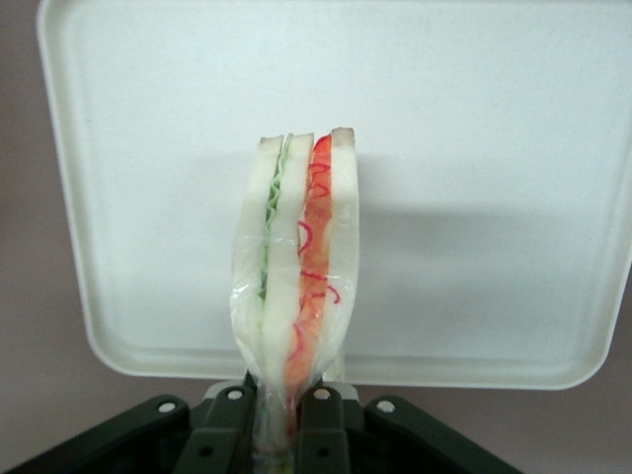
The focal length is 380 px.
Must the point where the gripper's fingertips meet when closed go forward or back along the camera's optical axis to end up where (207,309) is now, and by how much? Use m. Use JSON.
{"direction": "forward", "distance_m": 0.123}

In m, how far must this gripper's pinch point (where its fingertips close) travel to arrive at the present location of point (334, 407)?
0.055

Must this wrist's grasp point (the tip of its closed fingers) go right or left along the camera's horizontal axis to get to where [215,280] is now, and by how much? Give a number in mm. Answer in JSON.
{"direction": "left", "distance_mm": 63}

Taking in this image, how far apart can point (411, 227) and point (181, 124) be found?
16.8cm

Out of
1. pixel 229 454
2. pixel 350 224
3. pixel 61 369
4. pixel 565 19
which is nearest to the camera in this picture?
pixel 229 454

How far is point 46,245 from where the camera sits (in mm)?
278

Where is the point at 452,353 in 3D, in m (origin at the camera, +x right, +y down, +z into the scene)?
(0.102, 0.084, 0.290)

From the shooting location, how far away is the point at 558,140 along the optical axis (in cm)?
24.6

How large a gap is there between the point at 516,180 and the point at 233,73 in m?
0.197

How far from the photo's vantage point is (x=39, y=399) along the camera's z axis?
0.316m

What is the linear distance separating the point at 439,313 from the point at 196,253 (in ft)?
0.599

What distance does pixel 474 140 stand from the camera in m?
0.248

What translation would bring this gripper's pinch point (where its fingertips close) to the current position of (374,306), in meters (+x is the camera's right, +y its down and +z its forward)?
(0.053, -0.005, 0.117)

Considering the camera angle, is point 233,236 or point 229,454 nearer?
point 229,454

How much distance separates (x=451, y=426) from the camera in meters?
0.308

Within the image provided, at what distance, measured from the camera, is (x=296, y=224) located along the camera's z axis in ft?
0.485

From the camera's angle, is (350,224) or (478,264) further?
(478,264)

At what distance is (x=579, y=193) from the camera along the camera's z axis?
255mm

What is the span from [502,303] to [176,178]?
247 mm

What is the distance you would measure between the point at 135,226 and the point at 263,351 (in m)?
0.188

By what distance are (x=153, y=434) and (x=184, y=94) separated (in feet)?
0.689

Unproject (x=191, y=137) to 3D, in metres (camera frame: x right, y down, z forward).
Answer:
(-0.084, -0.069, 0.253)

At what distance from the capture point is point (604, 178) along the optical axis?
0.252m

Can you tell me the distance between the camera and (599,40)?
9.05 inches

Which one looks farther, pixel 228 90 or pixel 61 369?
pixel 61 369

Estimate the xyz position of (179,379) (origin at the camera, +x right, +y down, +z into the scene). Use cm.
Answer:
(-11.2, 11.0, 30.6)

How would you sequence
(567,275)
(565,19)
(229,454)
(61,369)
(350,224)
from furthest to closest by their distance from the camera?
(61,369) > (567,275) > (565,19) > (350,224) > (229,454)
